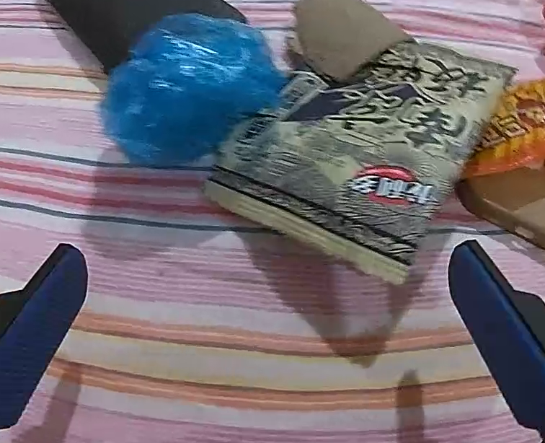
How far does the spot at pixel 200,71 lie from the point of view of this shot? Roughly is fine. Reply in plain English.
Around 15 cm.
Tell me how far into the scene the spot at pixel 510,379 sits, measured from the camera. Roughly is fine. Reply in plain English.
8 cm from the camera.
i need the depth for the spot at pixel 236,372
Roughly is fine. Reply in plain English.
13 cm from the camera.
What's the camera depth reading for the spot at pixel 263,364? Roughly is fine. Reply in plain English.
Roughly 13 cm from the viewpoint.
Estimate how far from the lens the spot at pixel 150,337 is. Roughly is fine. Reply in plain English.
The spot at pixel 150,337 sits about 14 cm away.
Give me the range from the camera to the spot at pixel 299,237. Roughly is fine. Reply in plain English.
Roughly 14 cm from the viewpoint.
how far is it the spot at pixel 77,239 to the spot at pixel 263,364
Roughly is fine. Reply in plain English.
Just about 8 cm.
